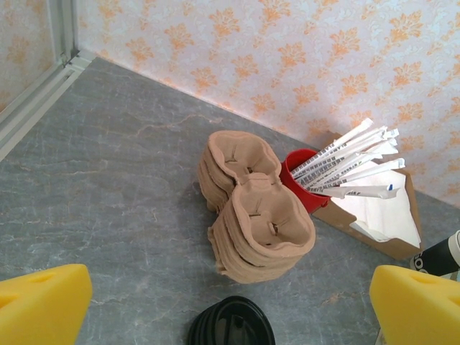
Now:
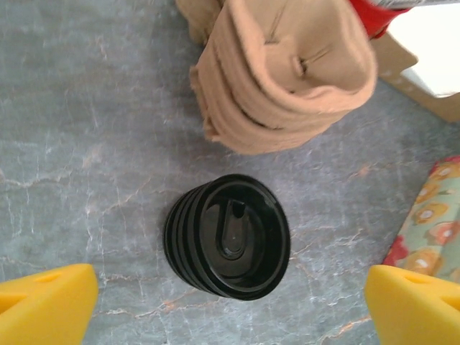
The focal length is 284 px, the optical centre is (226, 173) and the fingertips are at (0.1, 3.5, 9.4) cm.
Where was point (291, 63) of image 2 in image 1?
[268, 226]
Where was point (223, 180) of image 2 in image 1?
[228, 300]
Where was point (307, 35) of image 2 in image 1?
[276, 211]
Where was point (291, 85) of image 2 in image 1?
[268, 239]
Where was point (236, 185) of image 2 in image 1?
[236, 303]
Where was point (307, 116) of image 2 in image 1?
[275, 259]
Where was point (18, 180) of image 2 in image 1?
[96, 300]
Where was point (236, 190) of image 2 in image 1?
[237, 308]
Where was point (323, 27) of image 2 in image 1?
[284, 207]
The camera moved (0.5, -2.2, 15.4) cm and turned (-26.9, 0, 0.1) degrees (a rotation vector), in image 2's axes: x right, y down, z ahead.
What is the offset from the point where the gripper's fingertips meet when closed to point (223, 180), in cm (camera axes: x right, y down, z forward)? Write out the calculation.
Match in image 1: (228, 300)
Lens distortion: small, but the parallax is too slight for a reliable depth
Estimated depth ≈ 21.4 cm
Right of the camera = (x - centre x) · depth / focal length = (223 - 226) · 21.4 / 284 = -0.2 cm
Down from the camera = (y - centre y) · depth / focal length = (180 - 173) · 21.4 / 284 = 0.5 cm
Offset = (right, down, depth) - fingertips = (-0.2, 0.5, 21.4) - (0.1, 3.5, 9.4) = (-0.3, -3.0, 12.0) cm
Would the fingertips close on that exact spot? no
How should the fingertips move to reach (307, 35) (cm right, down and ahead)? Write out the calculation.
Match in image 1: (276, 211)
Lens distortion: small
With the camera's turn undone = (276, 211) rotated by (26.9, 0, -0.1) degrees = (278, 74)
Shift in y = 74 - 35 = 39 px
Pixels from centre = 74 - 173 = -99 px
Depth = (focal length · move down - pixels from centre · move ahead) / shift = (284 · (-2.2) - (-99) · 15.4) / 39 = (-624.8 - (-1524.6)) / 39 = 899.8 / 39 = 23.1 cm
Right of the camera = (x - centre x) · depth / focal length = (307 - 226) · 23.1 / 284 = 6.6 cm
Down from the camera = (y - centre y) · depth / focal length = (35 - 173) · 23.1 / 284 = -11.2 cm
Offset = (right, down, depth) - fingertips = (6.6, -11.2, 23.1) - (0.1, 3.5, 9.4) = (6.5, -14.7, 13.7) cm
Would the fingertips close on that exact spot? no
